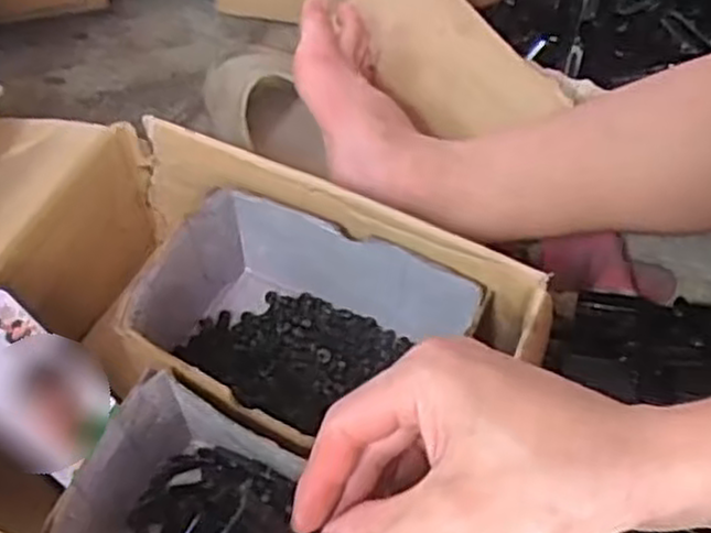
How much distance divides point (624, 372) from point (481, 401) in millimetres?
356

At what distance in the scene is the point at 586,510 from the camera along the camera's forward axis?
0.930 ft

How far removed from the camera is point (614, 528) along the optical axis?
28.8cm

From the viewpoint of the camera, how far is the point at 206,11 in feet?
2.97

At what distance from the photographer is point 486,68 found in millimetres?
666

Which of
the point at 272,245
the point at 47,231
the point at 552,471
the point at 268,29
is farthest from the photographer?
the point at 268,29

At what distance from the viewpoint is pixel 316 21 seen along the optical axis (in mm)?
663

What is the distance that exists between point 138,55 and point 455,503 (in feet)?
2.24

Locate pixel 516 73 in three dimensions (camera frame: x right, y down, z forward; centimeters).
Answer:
(12.5, -15.0, 65.6)

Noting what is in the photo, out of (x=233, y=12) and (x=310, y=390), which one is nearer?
(x=310, y=390)

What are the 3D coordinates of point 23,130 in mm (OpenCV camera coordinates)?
(-249, -102, 620)

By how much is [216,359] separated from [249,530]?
0.985 feet

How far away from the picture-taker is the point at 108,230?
2.074ft

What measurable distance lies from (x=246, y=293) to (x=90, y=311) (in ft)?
0.39

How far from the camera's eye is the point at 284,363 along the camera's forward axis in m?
0.61

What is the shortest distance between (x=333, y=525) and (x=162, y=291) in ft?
0.96

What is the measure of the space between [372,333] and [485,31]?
10.17 inches

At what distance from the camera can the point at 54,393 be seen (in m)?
0.54

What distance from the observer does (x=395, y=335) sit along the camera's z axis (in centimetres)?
63.0

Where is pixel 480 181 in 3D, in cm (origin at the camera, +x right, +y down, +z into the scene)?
(8.7, -5.9, 58.7)

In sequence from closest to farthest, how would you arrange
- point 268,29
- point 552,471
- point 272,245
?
1. point 552,471
2. point 272,245
3. point 268,29

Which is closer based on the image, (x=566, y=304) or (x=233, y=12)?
(x=566, y=304)

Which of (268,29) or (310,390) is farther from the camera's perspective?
(268,29)
